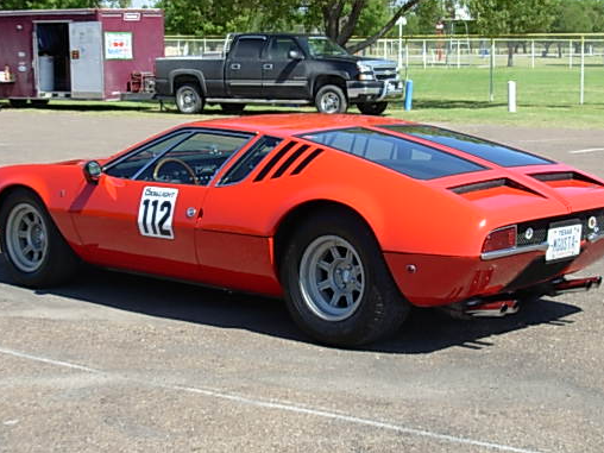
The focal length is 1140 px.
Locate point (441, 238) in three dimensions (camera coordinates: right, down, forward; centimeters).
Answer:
(70, 6, 569)

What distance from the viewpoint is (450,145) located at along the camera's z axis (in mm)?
6782

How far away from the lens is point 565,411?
5.09m

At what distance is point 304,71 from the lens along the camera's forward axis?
1090 inches

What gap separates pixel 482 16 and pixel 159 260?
26.2 m

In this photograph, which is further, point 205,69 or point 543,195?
point 205,69

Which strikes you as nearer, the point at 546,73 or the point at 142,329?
the point at 142,329

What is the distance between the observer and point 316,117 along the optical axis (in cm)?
764

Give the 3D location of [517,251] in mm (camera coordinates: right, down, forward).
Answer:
(1107, 128, 5817)

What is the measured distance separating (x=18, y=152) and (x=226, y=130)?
12374 mm

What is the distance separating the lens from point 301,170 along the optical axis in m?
6.35

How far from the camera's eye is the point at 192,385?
5.54 metres

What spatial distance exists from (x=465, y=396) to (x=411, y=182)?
1.21 m

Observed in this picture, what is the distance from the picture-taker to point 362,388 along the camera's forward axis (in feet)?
18.0

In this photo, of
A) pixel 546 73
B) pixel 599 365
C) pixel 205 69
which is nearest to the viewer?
pixel 599 365

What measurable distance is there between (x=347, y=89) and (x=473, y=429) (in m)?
22.7

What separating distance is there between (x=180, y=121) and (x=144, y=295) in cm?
1963

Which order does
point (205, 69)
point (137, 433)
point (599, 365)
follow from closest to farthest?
point (137, 433), point (599, 365), point (205, 69)

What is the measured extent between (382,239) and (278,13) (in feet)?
89.6

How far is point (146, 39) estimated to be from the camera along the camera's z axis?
3163cm

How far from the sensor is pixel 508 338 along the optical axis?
644 cm

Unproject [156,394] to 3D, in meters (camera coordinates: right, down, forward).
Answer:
(-0.69, 0.79, 5.41)

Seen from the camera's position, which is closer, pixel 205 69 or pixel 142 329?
pixel 142 329
